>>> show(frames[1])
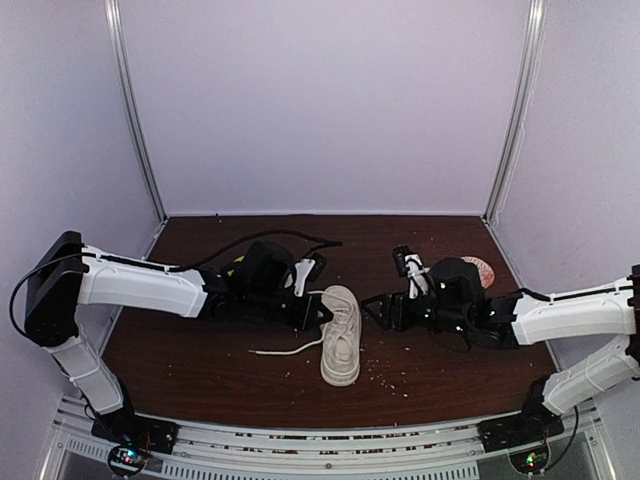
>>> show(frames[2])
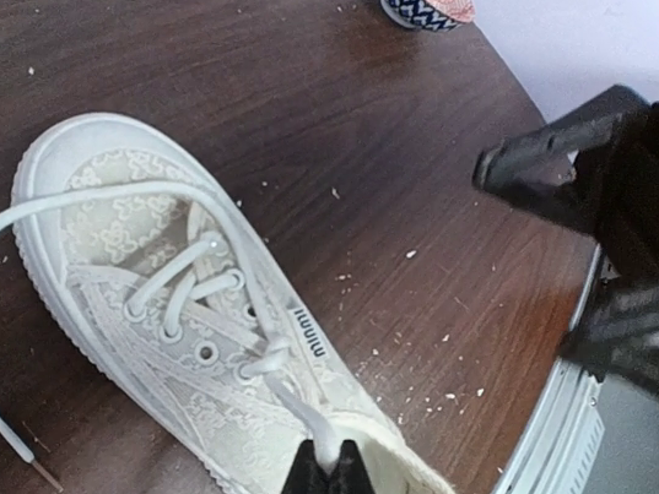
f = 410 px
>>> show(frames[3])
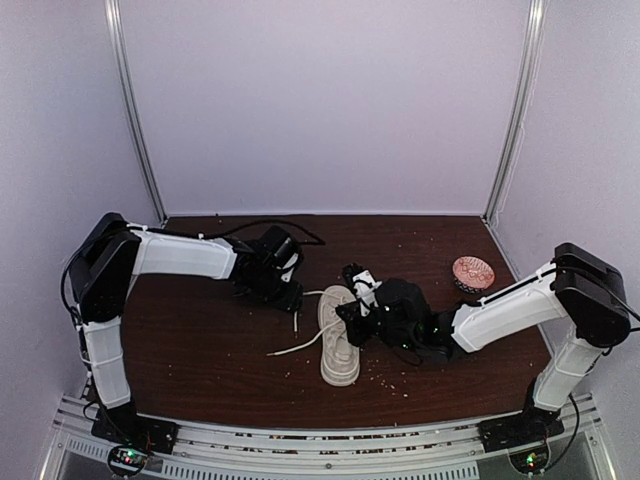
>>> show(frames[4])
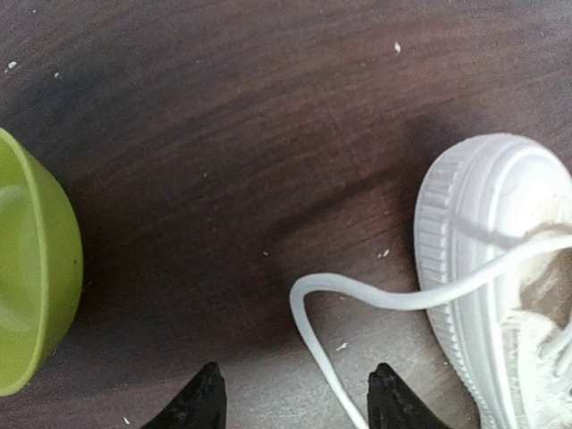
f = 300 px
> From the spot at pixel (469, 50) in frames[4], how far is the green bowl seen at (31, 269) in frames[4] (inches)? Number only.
11.0
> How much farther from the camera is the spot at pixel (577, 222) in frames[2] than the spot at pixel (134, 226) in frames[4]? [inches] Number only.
1.2
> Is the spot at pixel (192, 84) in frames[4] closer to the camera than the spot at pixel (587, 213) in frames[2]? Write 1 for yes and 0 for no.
1
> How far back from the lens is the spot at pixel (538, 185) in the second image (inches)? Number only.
5.7
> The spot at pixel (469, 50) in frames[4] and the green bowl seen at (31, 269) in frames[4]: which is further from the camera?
spot at pixel (469, 50) in frames[4]
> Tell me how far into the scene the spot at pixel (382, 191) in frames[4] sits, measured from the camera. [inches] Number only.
5.4
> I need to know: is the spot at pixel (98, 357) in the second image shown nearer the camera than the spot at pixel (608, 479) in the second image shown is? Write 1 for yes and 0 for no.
1
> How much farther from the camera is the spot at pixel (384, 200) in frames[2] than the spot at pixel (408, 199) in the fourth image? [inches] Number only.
5.9
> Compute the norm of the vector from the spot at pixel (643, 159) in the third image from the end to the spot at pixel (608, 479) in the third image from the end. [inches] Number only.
16.1
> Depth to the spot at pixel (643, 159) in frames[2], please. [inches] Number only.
5.3
